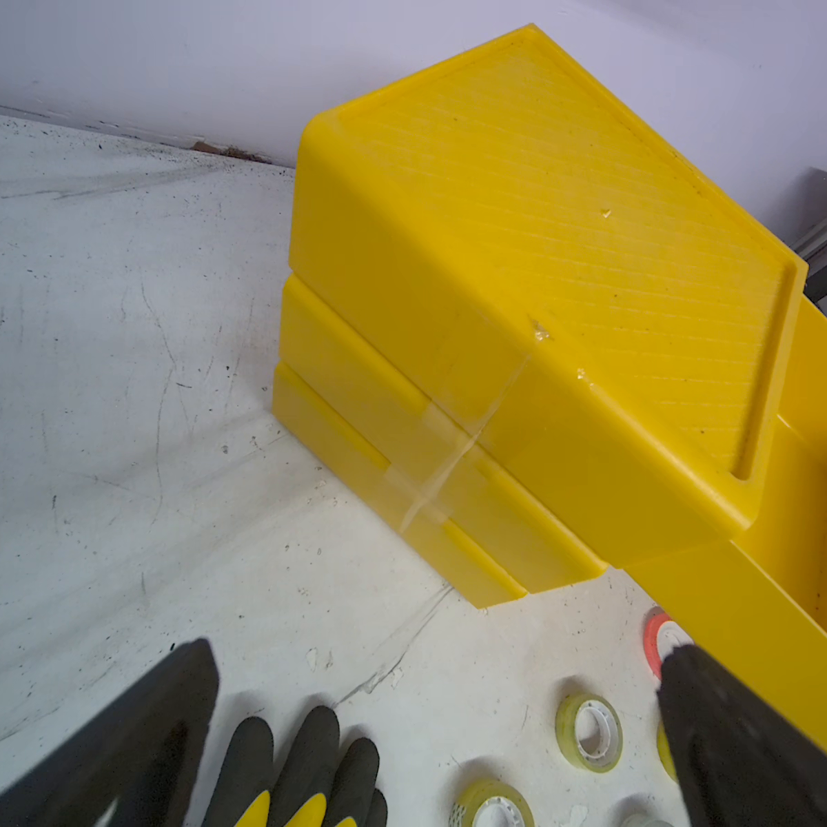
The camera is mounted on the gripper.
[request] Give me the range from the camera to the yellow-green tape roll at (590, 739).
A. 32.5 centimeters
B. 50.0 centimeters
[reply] A
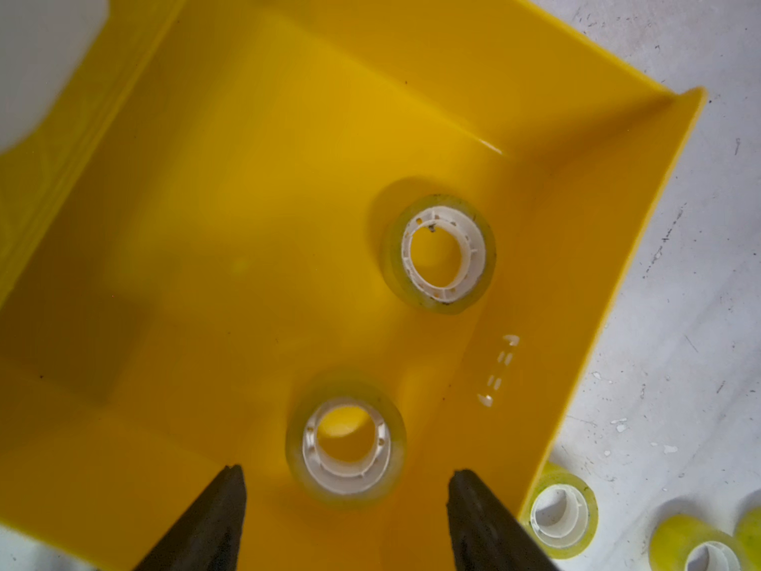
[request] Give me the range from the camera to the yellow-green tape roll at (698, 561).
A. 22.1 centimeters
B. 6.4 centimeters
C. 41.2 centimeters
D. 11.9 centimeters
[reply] A
